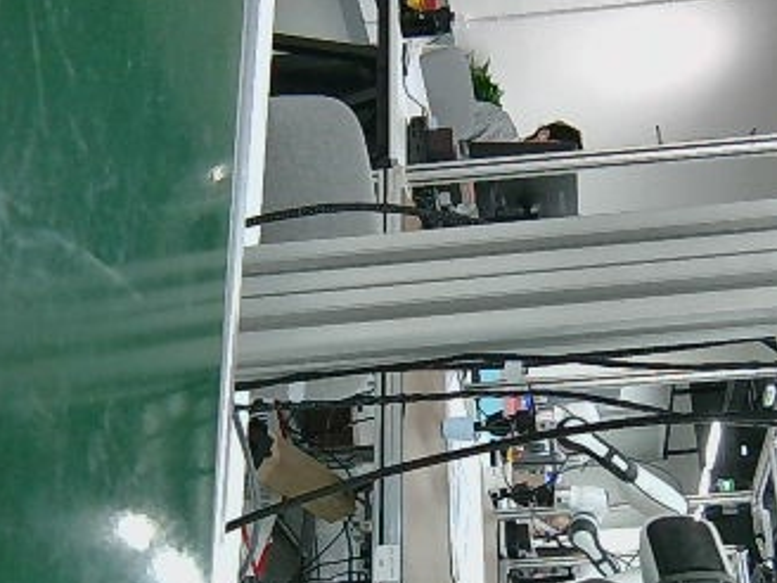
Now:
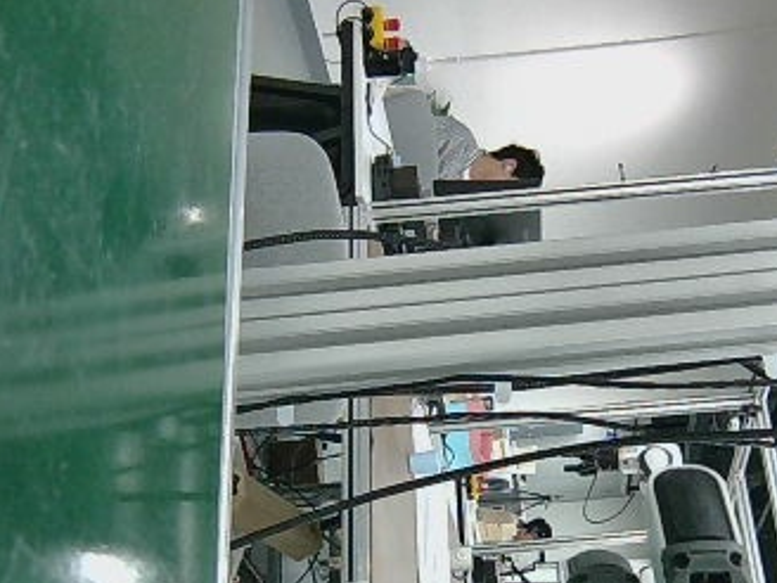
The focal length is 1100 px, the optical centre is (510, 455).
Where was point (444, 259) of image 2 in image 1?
[462, 235]
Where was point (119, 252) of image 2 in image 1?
[111, 246]
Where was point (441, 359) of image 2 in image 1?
[454, 337]
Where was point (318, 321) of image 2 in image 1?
[332, 297]
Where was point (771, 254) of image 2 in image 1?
out of view
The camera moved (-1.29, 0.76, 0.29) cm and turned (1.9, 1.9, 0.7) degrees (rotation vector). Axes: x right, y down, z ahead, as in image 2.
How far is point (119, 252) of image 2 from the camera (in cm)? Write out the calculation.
Match in image 1: (111, 246)
Lens distortion: small
Without the rotation = (111, 246) rotated by (-1.9, -1.9, -0.7) degrees = (69, 286)
Parallax in x = 69 - 119 = -50 px
Pixels from centre = 69 - 510 = -441 px
Depth = (focal length · move right - pixels from centre · move ahead) / parallax = (1100 · (-1.29) - (-441) · 0.29) / (-50) = (-1419 - (-127.89)) / (-50) = -1291.11 / (-50) = 25.8 cm
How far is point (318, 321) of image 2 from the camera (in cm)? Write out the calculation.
Match in image 1: (332, 297)
Lens distortion: small
Without the rotation = (332, 297) rotated by (-1.9, -1.9, -0.7) degrees = (293, 336)
Parallax in x = 293 - 318 = -25 px
Pixels from centre = 293 - 510 = -217 px
Depth = (focal length · move right - pixels from centre · move ahead) / parallax = (1100 · (-1.29) - (-217) · 0.29) / (-25) = (-1419 - (-62.93)) / (-25) = -1356.07 / (-25) = 54.2 cm
